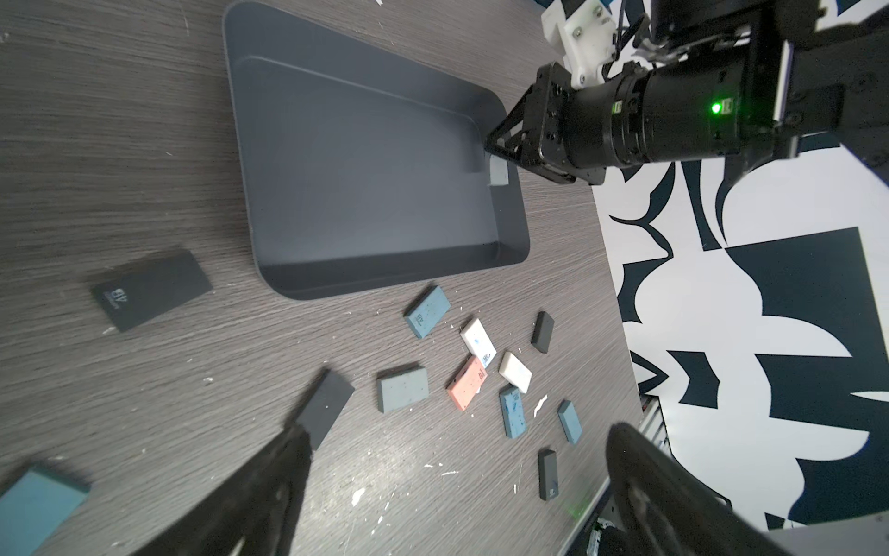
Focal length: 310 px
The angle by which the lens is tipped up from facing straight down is 40 deg.
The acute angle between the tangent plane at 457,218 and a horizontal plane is 1 deg.
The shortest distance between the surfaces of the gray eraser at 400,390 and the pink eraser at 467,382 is 0.029 metres.
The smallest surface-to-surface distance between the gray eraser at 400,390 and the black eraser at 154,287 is 0.131 metres.
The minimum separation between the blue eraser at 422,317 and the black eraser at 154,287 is 0.143 metres.
